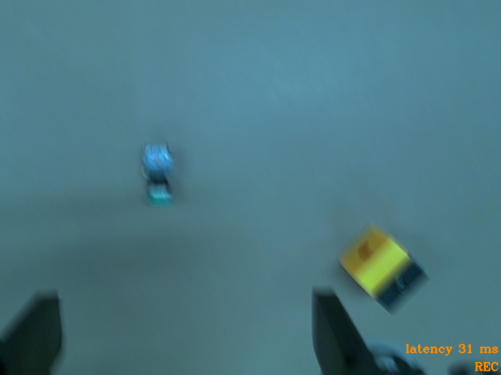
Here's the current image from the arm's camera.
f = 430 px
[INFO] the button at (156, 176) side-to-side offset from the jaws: 68 mm left
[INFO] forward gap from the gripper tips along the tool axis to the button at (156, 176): 431 mm
